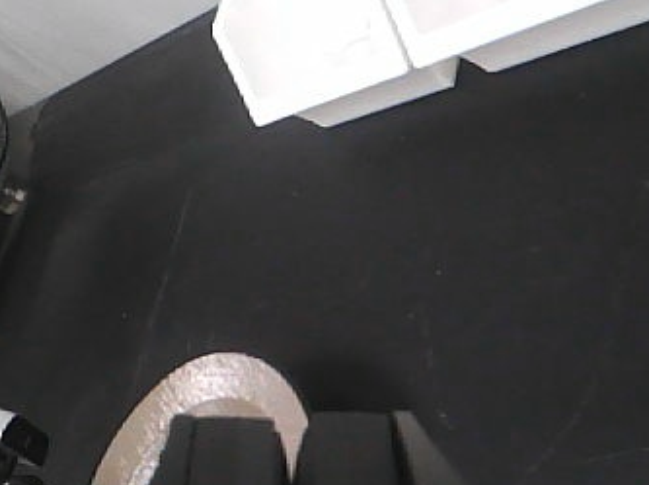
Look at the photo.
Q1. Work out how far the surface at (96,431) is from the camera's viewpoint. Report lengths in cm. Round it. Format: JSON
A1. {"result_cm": 80}

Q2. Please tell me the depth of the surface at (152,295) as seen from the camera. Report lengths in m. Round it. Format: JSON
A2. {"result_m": 0.83}

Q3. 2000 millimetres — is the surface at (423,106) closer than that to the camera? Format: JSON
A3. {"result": true}

